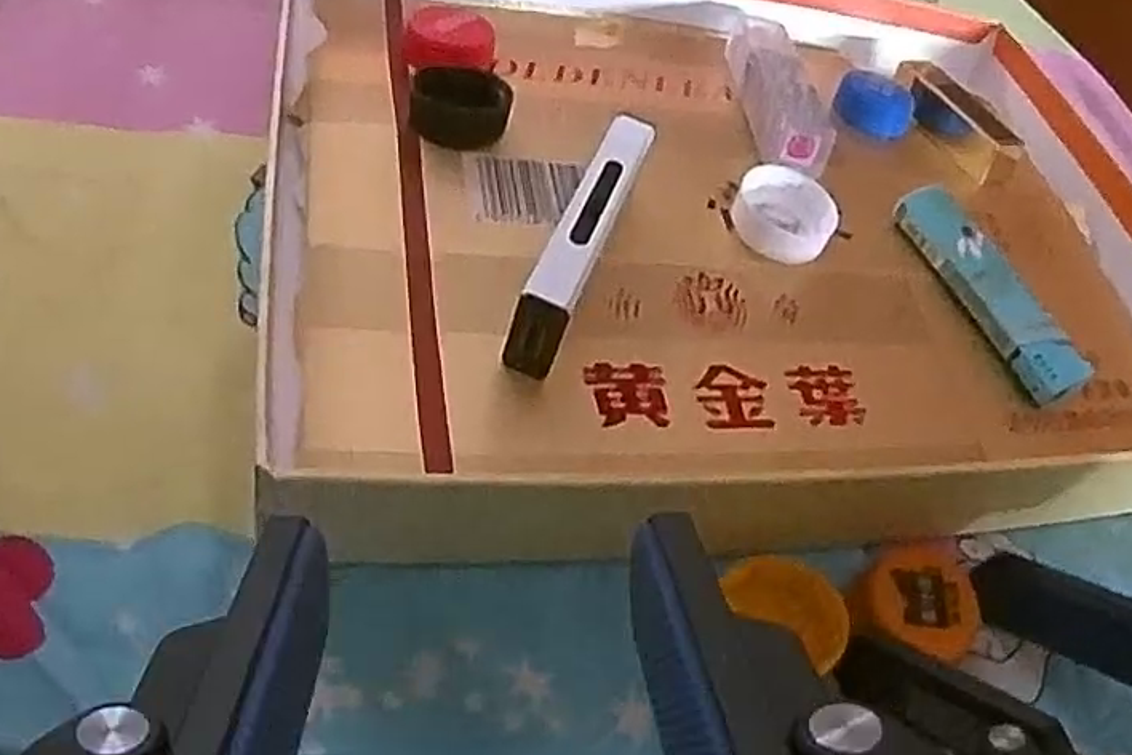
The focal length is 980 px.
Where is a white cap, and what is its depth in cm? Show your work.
Location: (789, 211)
Edges: (733, 190), (832, 239)
Size in pixels = sqrt((832 - 733)^2 + (239 - 190)^2) = 110 px
Real size: about 3.2 cm
Depth = focal length * real size / size in pixels = 980 * 3.2 / 110 = 28.5 cm
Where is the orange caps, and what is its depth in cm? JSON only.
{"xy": [921, 595], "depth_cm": 19.1}
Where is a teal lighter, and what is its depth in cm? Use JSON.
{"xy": [993, 291], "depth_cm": 27.0}
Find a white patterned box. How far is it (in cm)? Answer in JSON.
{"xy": [577, 243], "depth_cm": 22.6}
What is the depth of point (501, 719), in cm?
17.0
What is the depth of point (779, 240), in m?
0.269
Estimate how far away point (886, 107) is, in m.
0.334
